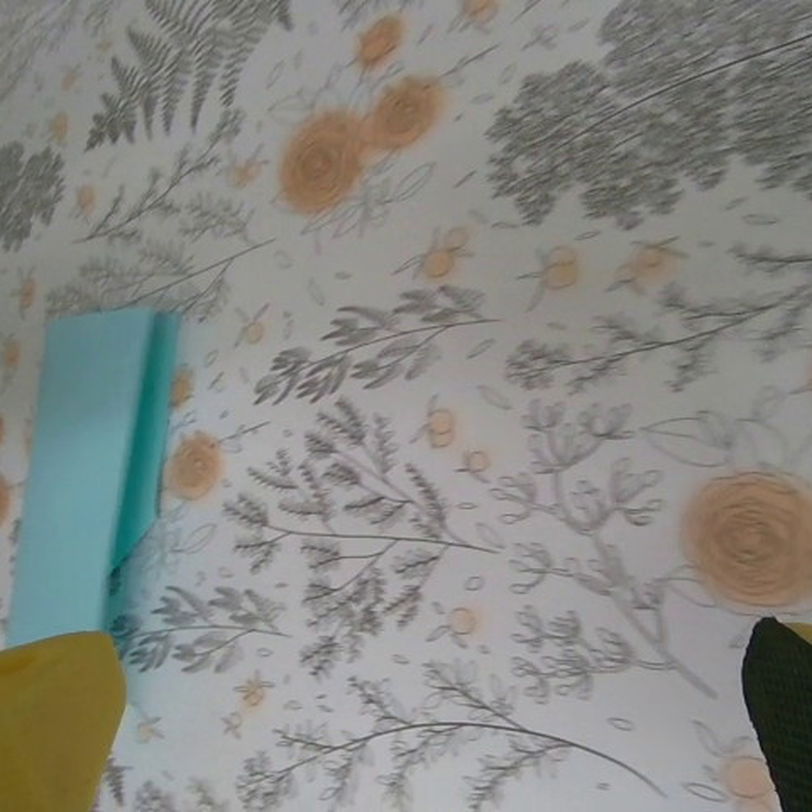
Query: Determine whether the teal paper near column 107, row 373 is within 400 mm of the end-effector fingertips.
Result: yep
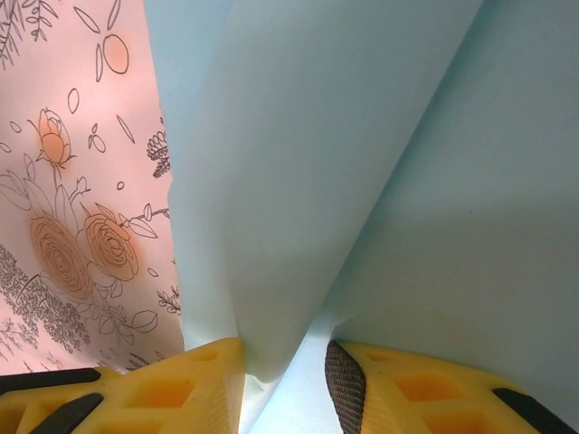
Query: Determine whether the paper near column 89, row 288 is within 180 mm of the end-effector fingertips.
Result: yep
